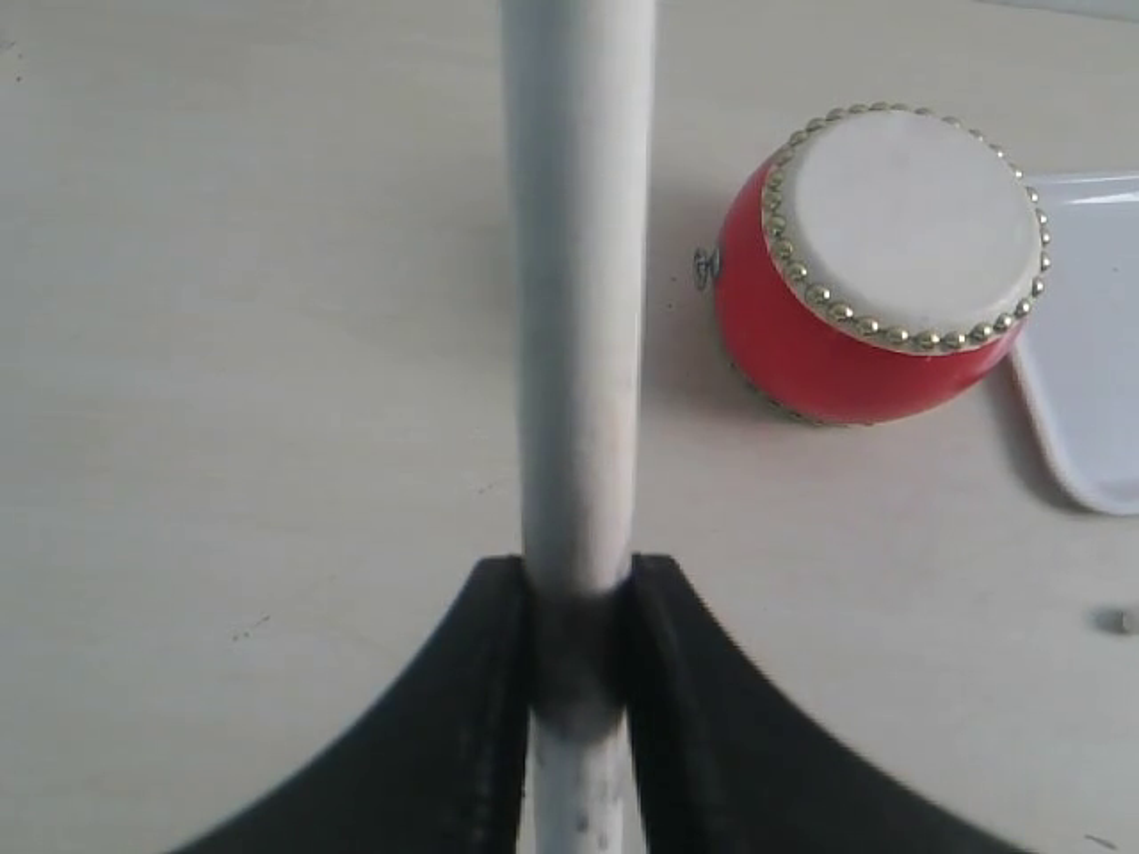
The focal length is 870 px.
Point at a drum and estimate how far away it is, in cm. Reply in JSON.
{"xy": [876, 265], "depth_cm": 35.4}
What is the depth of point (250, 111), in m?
0.49
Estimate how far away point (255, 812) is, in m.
0.06
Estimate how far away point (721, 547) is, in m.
0.41
